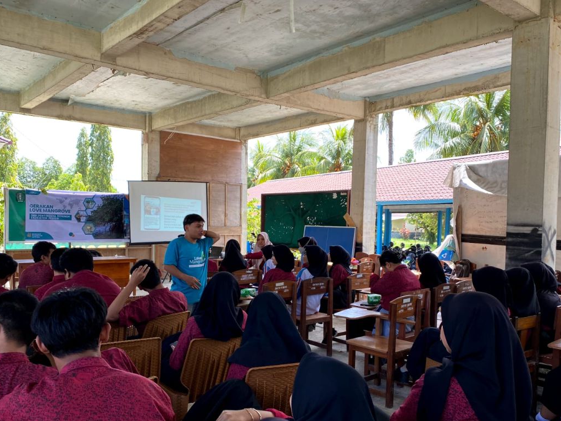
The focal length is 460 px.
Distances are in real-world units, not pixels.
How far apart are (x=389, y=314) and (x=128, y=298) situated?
2.16 m

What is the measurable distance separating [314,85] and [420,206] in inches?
315

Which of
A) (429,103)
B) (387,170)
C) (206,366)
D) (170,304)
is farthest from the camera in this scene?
(387,170)

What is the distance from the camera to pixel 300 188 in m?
20.7

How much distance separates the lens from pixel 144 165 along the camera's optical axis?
38.2 feet

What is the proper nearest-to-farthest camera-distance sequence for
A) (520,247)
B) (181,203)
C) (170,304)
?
(170,304), (520,247), (181,203)

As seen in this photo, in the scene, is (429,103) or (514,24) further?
(429,103)

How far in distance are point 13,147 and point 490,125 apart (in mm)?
25601

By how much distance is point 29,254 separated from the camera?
936 cm

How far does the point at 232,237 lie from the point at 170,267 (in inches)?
336

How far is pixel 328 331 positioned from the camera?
5.16 metres

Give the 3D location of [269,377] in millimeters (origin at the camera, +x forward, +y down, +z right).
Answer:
(2111, 763, -50)

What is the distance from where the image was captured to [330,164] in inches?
1125

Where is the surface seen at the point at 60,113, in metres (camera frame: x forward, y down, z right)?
(10.23, -2.15, -4.87)

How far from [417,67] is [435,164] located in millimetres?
9130

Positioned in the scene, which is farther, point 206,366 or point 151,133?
point 151,133

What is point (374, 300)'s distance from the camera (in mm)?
4635

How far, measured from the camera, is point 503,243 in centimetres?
800

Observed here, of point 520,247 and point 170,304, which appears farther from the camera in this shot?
point 520,247

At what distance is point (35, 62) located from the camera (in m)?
7.75

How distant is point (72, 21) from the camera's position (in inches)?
244

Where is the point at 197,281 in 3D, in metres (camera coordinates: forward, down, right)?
(4.57, 0.70, -0.82)

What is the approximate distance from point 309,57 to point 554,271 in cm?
475
